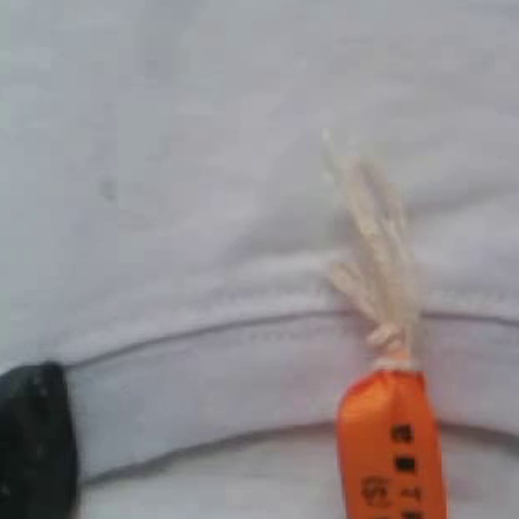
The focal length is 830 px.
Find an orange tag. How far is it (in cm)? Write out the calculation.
Position in the image: (390, 438)
Endpoints: (346, 505), (443, 493)
Size in the image = sqrt((443 - 346)^2 + (505 - 493)^2) = 98 px
True size ≈ 1.3 cm
Depth = focal length * true size / size in the image = 830 * 1.3 / 98 = 11.0 cm
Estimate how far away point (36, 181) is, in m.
0.116
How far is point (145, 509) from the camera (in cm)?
12.8
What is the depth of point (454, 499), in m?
0.130
